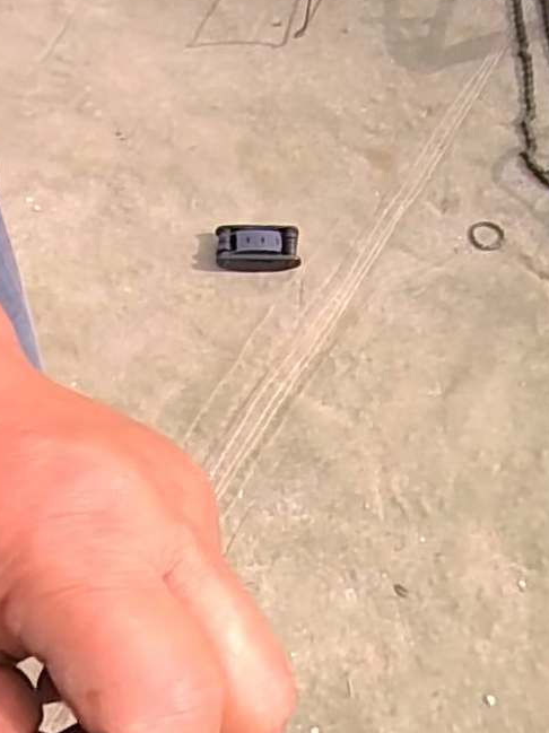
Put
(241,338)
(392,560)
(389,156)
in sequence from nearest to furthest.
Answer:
(392,560), (241,338), (389,156)

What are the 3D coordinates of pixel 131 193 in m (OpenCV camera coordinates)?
(-0.158, -0.191, 0.823)

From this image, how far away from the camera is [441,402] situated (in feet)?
2.407

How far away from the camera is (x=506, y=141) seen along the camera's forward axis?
2.741ft

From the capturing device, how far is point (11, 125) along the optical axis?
0.867m

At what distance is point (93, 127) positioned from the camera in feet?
2.840

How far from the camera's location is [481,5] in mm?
897

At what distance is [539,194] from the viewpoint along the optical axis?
81.5 centimetres

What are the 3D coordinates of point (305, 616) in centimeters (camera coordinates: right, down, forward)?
(2.6, 21.0, 66.3)

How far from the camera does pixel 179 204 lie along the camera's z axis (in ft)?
2.674

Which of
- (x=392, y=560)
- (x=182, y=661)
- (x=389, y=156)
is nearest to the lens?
(x=182, y=661)

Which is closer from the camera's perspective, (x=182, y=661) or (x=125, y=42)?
(x=182, y=661)

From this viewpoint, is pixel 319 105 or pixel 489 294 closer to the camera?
pixel 489 294

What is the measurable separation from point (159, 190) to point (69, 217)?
104mm

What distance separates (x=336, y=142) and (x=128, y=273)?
0.911 feet

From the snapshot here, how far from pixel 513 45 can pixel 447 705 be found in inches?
27.73

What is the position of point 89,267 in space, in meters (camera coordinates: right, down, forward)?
(-0.196, -0.106, 0.794)

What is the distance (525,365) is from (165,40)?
0.570 metres

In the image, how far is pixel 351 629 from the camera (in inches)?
26.02

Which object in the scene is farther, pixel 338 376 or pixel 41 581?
pixel 338 376

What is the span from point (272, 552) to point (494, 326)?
30.9 cm

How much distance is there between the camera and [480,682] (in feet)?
2.111

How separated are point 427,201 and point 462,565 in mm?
374
